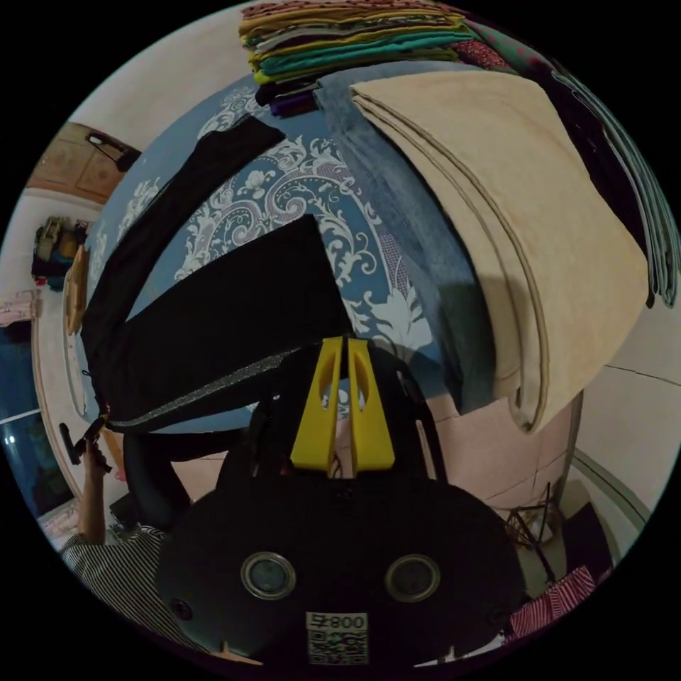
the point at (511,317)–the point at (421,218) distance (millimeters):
72
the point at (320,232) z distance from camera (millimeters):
180
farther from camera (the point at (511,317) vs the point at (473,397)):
point at (473,397)
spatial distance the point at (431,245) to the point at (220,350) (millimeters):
228
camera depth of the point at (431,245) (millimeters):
95
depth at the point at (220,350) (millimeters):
209
